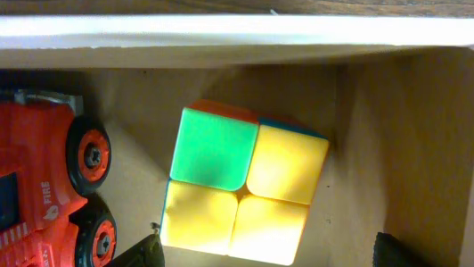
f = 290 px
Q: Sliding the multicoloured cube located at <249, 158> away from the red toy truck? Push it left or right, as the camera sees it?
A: right
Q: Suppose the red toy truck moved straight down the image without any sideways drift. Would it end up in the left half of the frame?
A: yes
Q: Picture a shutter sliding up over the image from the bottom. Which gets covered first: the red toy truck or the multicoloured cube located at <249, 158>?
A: the red toy truck
